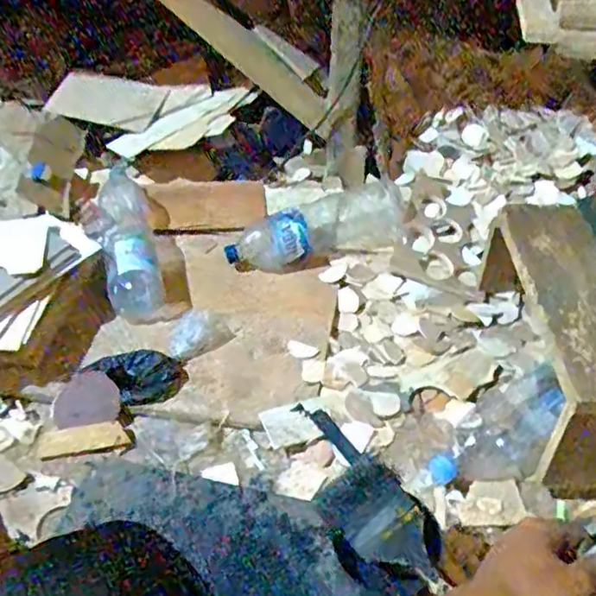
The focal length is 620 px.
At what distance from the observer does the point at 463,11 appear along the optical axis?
1.105 metres

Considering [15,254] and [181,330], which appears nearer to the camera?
[181,330]

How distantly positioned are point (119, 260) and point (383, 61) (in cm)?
60.8

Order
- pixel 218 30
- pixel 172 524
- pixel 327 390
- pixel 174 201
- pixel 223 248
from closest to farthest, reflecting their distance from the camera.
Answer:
1. pixel 172 524
2. pixel 327 390
3. pixel 218 30
4. pixel 223 248
5. pixel 174 201

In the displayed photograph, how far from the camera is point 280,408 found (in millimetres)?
882

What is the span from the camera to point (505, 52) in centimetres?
113.1

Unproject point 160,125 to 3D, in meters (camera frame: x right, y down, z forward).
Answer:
(-0.275, -0.345, 1.246)

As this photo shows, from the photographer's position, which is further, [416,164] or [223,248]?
[416,164]

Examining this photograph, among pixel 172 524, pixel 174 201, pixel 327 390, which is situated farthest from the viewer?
pixel 174 201

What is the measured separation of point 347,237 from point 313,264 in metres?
0.080

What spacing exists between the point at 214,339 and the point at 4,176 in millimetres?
565

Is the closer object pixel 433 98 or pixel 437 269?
pixel 437 269

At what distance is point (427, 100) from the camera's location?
1.216 meters

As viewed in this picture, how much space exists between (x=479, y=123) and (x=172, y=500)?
0.882m

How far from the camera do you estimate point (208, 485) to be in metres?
0.817

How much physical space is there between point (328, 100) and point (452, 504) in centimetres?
79.4

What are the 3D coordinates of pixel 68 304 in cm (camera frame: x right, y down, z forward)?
(-33.9, 1.0, 92.0)

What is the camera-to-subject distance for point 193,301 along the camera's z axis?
1.028m

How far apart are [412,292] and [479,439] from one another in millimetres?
312

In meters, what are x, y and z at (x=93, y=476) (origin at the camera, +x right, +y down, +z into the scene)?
(-0.273, 0.238, 0.832)

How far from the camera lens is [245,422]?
0.878 meters

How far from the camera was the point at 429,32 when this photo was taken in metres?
1.133

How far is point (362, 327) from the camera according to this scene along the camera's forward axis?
102.0 cm
